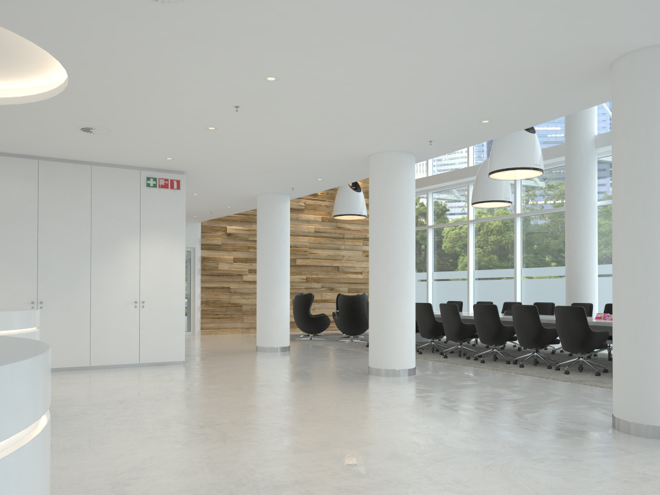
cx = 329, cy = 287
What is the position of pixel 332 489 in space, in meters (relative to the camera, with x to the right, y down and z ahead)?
(0.02, 1.17, 3.31)

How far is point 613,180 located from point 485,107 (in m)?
1.72

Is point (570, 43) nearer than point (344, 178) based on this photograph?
Yes

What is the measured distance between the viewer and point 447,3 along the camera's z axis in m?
3.87

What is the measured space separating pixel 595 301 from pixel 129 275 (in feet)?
31.2

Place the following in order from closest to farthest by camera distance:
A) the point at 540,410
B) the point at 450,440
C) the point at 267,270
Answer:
the point at 450,440 < the point at 540,410 < the point at 267,270

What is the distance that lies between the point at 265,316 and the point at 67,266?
3853mm

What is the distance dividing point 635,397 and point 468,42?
312 centimetres

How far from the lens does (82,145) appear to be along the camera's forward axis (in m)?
7.58

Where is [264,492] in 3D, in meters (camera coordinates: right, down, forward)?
(-0.37, 1.17, 3.27)

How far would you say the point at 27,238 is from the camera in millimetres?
8111

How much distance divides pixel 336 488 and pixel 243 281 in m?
13.2

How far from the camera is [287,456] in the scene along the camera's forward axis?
3.99 meters

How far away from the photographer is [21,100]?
19.4 feet

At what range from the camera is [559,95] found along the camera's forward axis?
566 centimetres

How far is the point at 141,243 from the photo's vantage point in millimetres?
8865

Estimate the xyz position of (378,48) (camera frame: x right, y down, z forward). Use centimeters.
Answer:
(39, -191, 458)

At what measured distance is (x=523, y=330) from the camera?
8.81 m

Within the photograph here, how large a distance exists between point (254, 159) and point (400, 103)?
121 inches

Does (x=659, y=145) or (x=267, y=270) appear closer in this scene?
(x=659, y=145)

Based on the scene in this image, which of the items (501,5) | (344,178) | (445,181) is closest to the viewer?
(501,5)

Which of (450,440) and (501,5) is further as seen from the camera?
(450,440)

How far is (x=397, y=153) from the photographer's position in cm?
786
